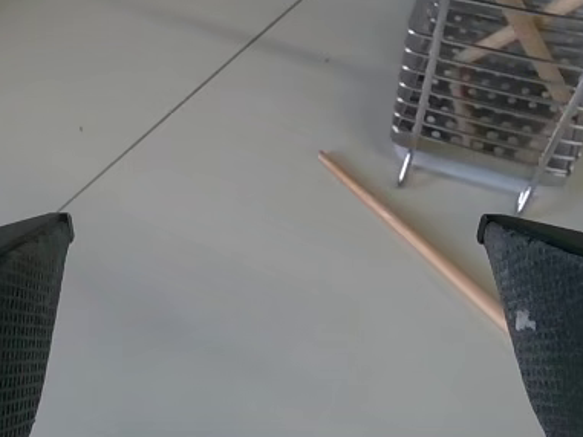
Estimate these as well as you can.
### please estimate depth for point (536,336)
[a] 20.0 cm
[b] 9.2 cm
b

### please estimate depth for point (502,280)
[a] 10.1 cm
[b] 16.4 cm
a

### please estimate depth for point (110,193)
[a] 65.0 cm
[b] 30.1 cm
b

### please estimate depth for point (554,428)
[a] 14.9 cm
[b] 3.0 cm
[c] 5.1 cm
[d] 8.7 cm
d

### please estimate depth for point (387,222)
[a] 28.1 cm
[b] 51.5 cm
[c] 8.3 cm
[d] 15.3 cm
a

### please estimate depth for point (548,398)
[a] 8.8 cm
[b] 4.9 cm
a

